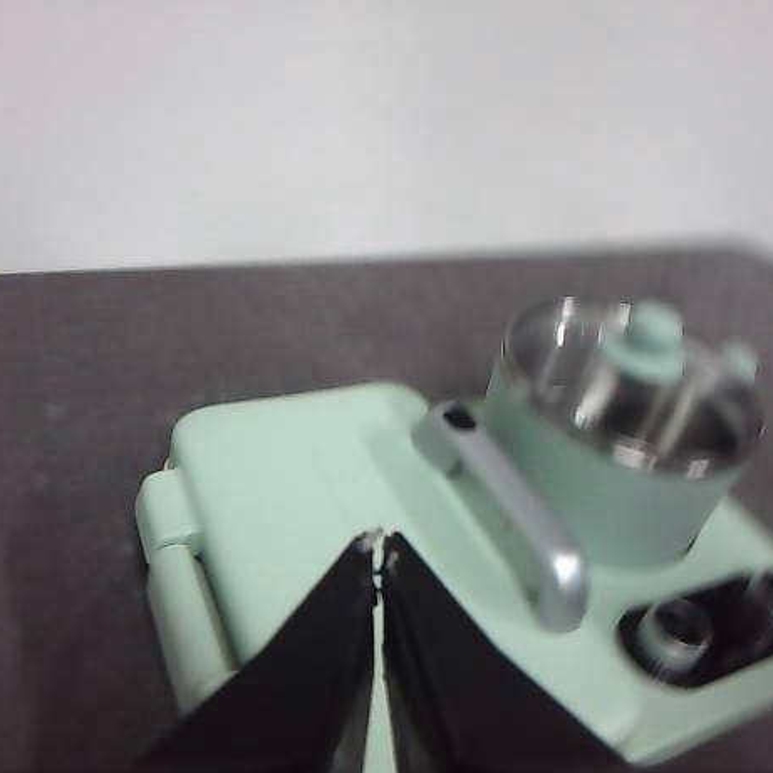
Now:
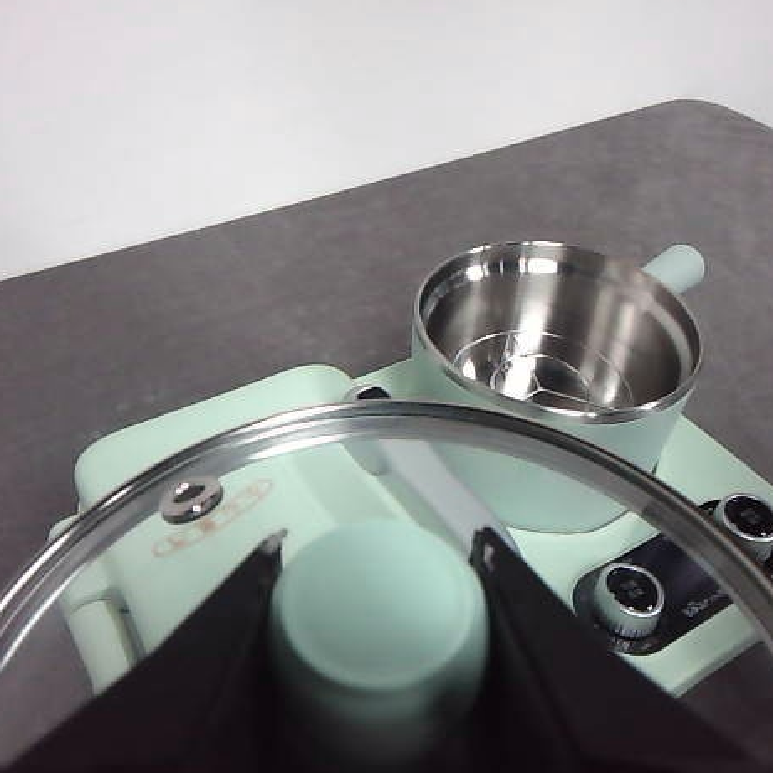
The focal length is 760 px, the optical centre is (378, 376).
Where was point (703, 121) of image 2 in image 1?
[752, 256]
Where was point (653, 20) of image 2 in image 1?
[719, 158]
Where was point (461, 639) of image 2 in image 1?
moved
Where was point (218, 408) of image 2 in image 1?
[302, 403]
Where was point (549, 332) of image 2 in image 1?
[612, 398]
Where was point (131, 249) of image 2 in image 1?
[219, 265]
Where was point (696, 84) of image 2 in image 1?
[748, 223]
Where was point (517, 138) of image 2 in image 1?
[580, 238]
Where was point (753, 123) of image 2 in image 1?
out of view
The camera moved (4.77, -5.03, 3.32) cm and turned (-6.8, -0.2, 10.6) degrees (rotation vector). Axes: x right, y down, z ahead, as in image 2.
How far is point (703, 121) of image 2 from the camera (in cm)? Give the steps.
In image 1: (752, 256)
Lens distortion: small
With the camera's turn undone = (752, 256) rotated by (6.8, 0.2, -10.6) degrees = (729, 91)
Disparity in y = 91 - 121 = -30 px
Pixels from centre = 91 - 376 = -285 px
Depth = (focal length * move down - pixels from centre * move ahead) / disparity = (760 * (-5.03) - (-285) * 3.32) / (-30) = (-3822.8 - (-946.2)) / (-30) = -2876.6 / (-30) = 95.9 cm
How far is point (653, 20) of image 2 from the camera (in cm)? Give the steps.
In image 1: (719, 158)
Lens distortion: small
With the camera's turn undone = (719, 158) rotated by (6.8, 0.2, -10.6) degrees = (682, -7)
Disparity in x = 682 - 653 = 29 px
Pixels from centre = 682 - 378 = 304 px
Depth = (focal length * move right - pixels from centre * move ahead) / disparity = (760 * 4.77 - 304 * 3.32) / 29 = (3625.2 - 1009.28) / 29 = 2615.92 / 29 = 90.2 cm
